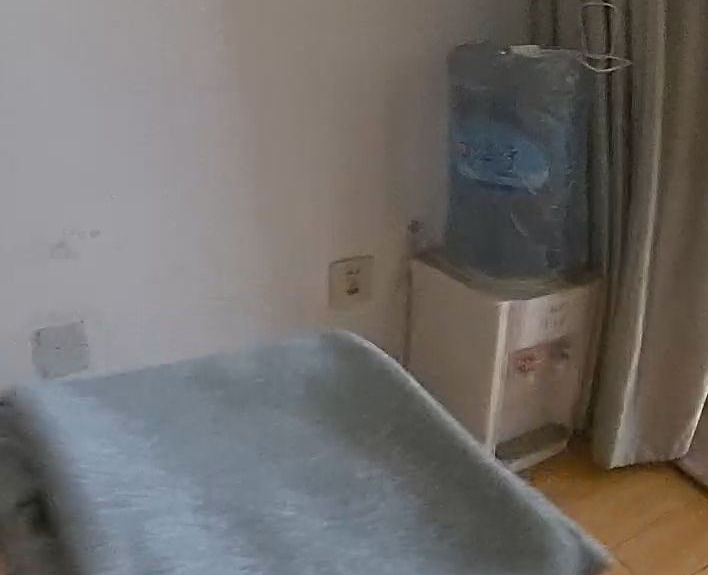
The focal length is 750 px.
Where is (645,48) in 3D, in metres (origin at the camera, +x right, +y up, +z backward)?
(0.458, 0.395, -1.086)

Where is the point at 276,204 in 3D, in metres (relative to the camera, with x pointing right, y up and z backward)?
(-0.126, 0.141, -1.253)

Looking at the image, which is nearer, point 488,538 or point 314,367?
point 488,538

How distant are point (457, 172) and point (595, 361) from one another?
16.90 inches

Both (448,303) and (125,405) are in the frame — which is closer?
(125,405)

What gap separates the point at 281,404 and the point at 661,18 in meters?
0.976

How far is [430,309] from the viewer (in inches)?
53.51

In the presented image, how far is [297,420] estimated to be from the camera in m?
0.379

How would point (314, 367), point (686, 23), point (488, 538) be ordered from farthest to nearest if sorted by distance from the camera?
point (686, 23), point (314, 367), point (488, 538)

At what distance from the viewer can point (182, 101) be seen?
43.81 inches

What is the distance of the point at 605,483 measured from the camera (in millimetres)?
1318

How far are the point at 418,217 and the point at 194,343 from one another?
1.538 ft

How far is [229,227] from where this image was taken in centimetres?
122.6

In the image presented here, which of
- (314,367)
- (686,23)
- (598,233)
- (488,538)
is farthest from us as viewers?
(598,233)

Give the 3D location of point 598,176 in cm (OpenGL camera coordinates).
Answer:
(40.9, 20.0, -121.3)

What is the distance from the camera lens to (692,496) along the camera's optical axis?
1284mm

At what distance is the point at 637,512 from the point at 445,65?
2.816 feet

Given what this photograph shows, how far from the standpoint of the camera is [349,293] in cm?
138.9

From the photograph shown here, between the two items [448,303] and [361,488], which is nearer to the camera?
[361,488]

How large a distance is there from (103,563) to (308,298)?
1089 millimetres

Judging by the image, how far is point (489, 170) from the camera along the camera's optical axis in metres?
1.196

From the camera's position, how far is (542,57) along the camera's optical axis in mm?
1124

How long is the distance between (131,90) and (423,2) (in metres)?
0.521
